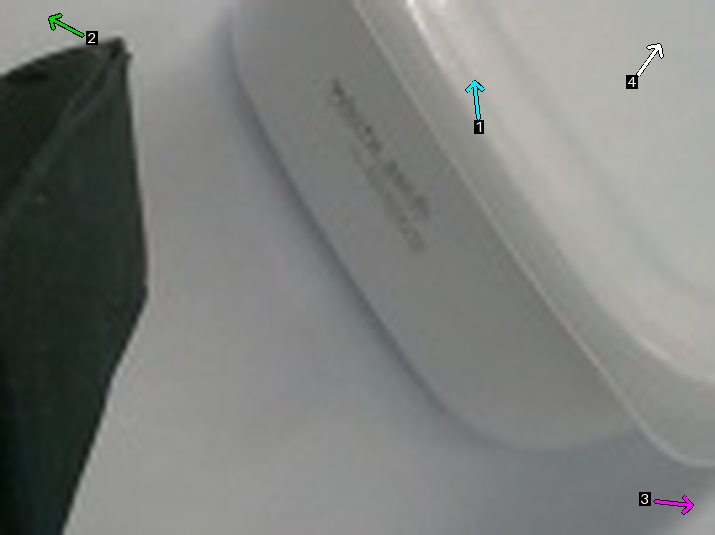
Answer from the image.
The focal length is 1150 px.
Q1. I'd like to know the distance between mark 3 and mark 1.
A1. 10.8 centimetres

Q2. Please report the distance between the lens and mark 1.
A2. 15.0 centimetres

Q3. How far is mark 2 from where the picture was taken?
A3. 20.0 centimetres

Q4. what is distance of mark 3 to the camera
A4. 21.8 centimetres

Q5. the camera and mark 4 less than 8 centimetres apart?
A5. no

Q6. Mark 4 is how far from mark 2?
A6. 10.5 centimetres

